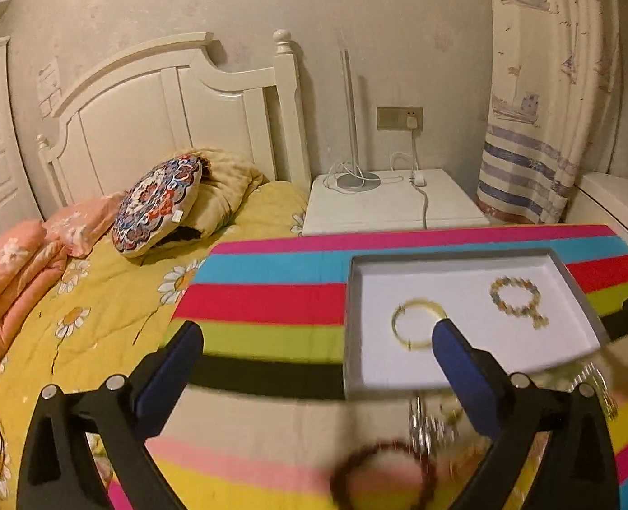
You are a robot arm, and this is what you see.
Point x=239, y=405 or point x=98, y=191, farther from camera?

point x=98, y=191

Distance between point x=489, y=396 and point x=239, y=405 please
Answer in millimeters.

222

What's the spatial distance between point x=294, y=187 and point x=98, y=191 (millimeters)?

1064

